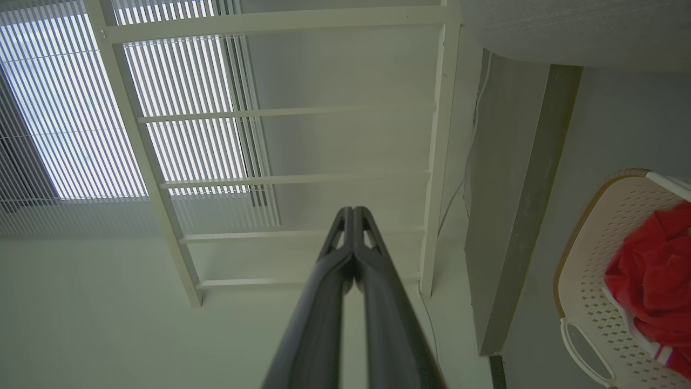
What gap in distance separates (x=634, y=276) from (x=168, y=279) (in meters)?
1.382

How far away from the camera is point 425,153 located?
1017mm

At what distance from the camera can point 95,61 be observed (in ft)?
2.972

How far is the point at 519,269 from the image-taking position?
74.2 centimetres

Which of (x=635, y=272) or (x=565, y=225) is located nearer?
(x=635, y=272)

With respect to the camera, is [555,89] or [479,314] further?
[479,314]

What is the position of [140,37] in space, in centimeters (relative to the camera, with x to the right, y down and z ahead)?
(-51.4, -38.9, 63.2)

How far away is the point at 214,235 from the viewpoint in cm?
94.4

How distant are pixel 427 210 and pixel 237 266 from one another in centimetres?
76.8

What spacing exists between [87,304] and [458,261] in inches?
59.80

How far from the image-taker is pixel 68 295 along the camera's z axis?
1060 mm

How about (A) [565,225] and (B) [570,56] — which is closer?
(B) [570,56]

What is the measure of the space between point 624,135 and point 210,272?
1.278 metres

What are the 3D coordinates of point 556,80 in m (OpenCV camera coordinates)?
(0.434, -0.235, 0.537)

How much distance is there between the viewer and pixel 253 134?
3.122ft

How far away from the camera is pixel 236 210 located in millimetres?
1092

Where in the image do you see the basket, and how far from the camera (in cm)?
[588,254], 42.4 cm

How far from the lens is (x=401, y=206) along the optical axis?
1.087 m
